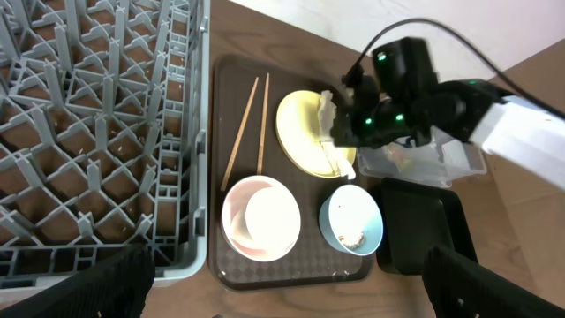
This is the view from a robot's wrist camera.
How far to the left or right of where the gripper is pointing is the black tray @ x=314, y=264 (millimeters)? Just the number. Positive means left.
-49

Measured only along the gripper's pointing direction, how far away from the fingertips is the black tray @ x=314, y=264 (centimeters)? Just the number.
27.2

